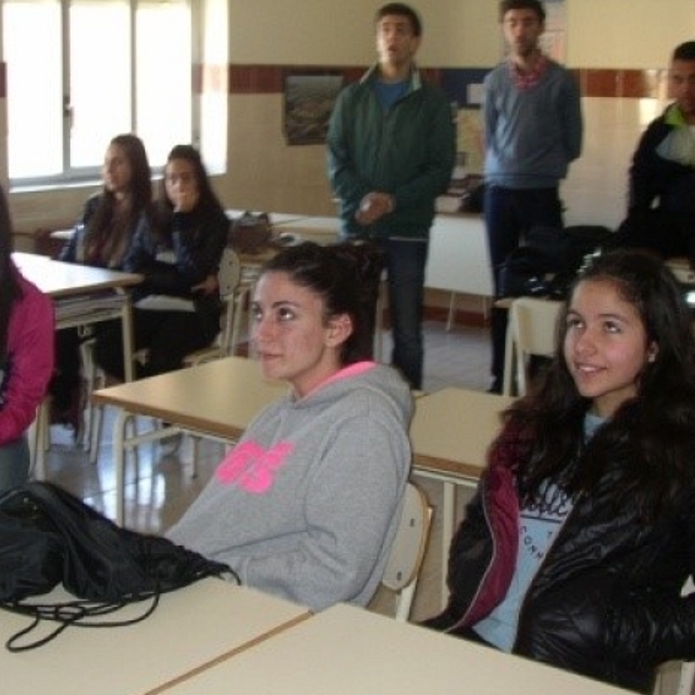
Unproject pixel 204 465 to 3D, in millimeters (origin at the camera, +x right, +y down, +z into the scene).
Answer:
(-554, 455, 5152)

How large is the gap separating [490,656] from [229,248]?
3.68 metres

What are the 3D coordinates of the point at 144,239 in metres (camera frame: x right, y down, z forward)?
(-0.82, -0.43, 5.37)

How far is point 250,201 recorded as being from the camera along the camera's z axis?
7936 mm

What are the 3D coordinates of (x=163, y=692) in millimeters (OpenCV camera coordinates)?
(-236, 442, 1716)

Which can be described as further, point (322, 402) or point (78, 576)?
point (322, 402)

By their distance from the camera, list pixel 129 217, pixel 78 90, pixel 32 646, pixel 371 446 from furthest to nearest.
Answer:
pixel 78 90 → pixel 129 217 → pixel 371 446 → pixel 32 646

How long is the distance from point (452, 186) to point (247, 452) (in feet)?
19.3

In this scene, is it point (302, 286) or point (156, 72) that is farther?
point (156, 72)

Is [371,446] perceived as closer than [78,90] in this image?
Yes

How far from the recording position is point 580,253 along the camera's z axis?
16.0ft

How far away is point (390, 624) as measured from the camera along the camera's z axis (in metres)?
1.95

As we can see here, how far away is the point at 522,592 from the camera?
7.49 ft

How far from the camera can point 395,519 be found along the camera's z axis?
231 centimetres

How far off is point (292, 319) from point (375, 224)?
291 cm

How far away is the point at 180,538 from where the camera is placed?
2.39m

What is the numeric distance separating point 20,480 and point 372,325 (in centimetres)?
125

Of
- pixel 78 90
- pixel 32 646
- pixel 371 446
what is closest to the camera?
pixel 32 646

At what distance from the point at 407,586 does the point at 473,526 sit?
0.16m

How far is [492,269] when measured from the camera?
19.5 ft

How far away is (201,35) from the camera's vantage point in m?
7.65

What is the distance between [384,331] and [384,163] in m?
2.61

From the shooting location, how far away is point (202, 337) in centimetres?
519
